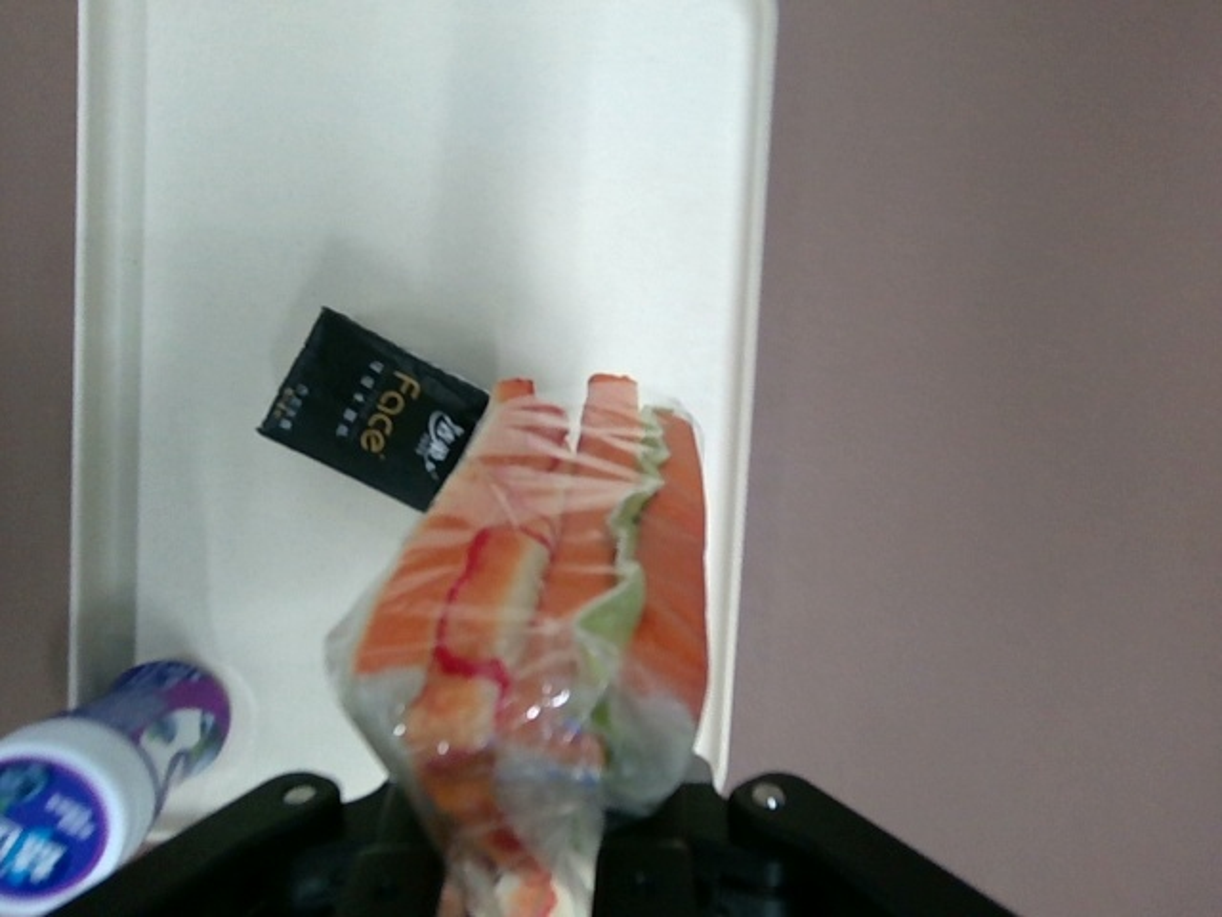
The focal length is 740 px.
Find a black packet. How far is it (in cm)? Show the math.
Pixel: (373, 434)
Opposite edges: (342, 472), (408, 351)
Size in the image = √((408 - 342)² + (472 - 351)²) = 138 px
Physical size ≈ 5.2 cm
Distance from the camera = focal length × physical size / size in the image = 740 × 5.2 / 138 = 27.9 cm
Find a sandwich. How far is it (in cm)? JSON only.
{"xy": [554, 595], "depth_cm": 11.6}
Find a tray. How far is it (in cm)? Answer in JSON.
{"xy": [287, 211], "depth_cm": 29.5}
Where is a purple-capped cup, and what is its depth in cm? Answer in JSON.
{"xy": [107, 774], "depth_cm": 22.5}
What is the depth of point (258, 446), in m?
0.298
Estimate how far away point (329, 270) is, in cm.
29.8
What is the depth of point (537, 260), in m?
0.306
